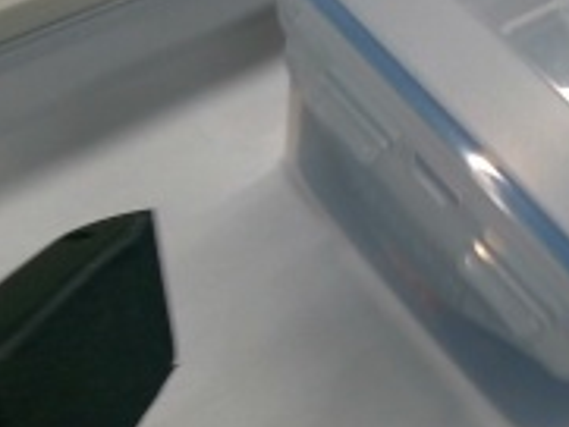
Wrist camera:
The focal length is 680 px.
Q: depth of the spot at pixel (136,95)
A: 19.9 cm or so.
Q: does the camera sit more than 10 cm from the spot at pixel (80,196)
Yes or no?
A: Yes
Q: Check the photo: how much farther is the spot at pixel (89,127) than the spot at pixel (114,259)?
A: About 10.4 cm.
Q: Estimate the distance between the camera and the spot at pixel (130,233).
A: About 9.2 cm.
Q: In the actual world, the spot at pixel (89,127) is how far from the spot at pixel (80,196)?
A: I get 2.2 cm.
